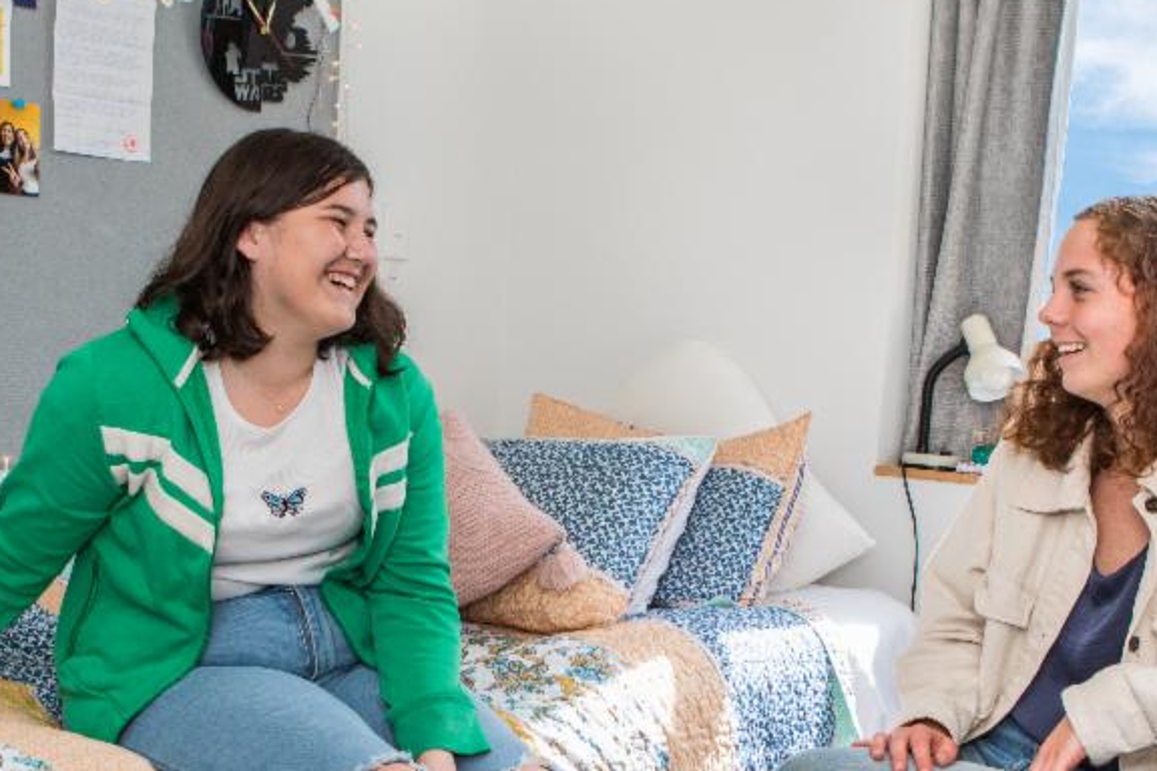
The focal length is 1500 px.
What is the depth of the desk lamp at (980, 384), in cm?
281.4
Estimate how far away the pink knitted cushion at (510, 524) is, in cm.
236.3
